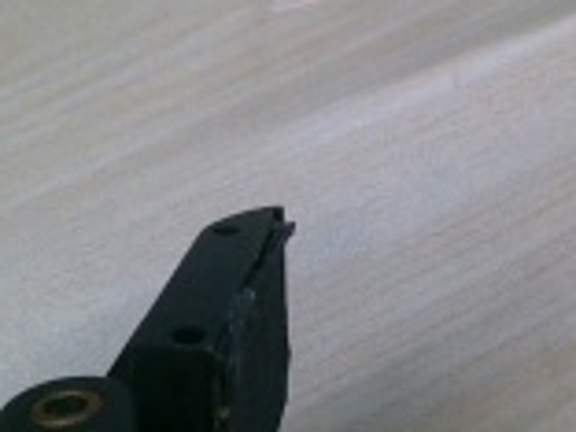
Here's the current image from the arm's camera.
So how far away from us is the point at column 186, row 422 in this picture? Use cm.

7.5 centimeters.

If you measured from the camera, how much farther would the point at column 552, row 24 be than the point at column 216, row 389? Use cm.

9.2 centimeters.

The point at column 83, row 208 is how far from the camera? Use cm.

14.6 centimeters.

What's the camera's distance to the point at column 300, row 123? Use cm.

15.5 centimeters.

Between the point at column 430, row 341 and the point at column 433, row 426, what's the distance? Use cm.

1.4 centimeters.

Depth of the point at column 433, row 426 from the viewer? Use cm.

12.6 centimeters.

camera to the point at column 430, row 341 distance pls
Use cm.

13.3 centimeters.

